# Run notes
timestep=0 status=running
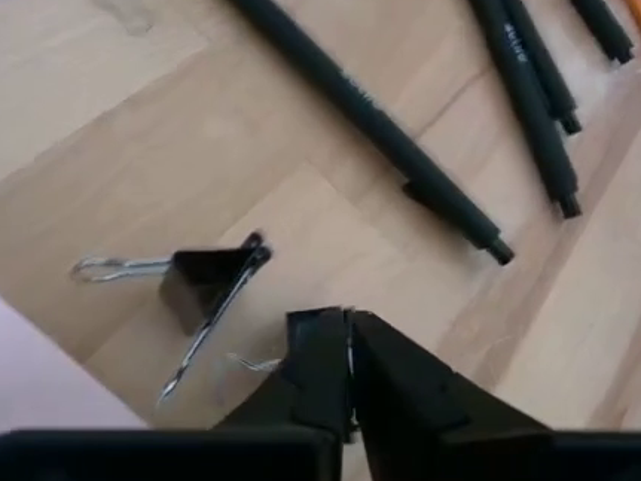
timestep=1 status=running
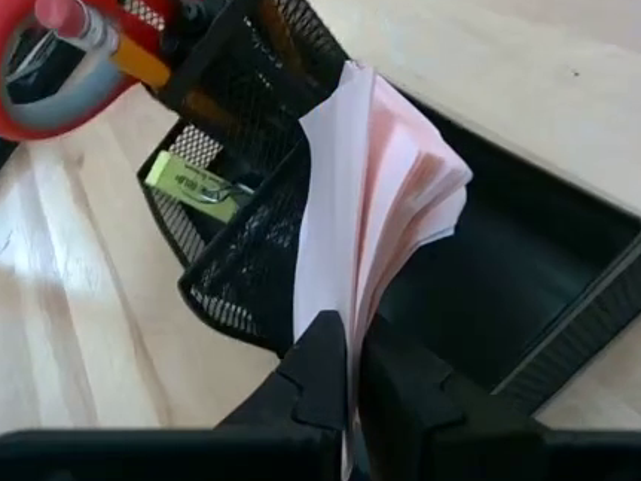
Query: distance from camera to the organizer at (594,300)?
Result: I'd estimate 4.2 in.
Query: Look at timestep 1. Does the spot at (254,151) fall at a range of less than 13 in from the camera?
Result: yes
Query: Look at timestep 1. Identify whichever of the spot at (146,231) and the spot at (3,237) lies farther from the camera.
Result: The farther one is the spot at (3,237).
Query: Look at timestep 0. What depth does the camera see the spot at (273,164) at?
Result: Depth: 5.8 in.
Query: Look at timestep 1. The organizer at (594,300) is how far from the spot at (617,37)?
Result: 4.8 in
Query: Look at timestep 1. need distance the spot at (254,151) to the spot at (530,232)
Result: They're about 3.9 in apart.
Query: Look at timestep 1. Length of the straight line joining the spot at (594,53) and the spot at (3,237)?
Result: ~18.4 in
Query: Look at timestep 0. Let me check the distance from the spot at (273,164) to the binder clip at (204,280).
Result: roughly 2.1 in
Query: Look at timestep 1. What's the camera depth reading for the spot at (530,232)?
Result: It's about 6.5 in away.
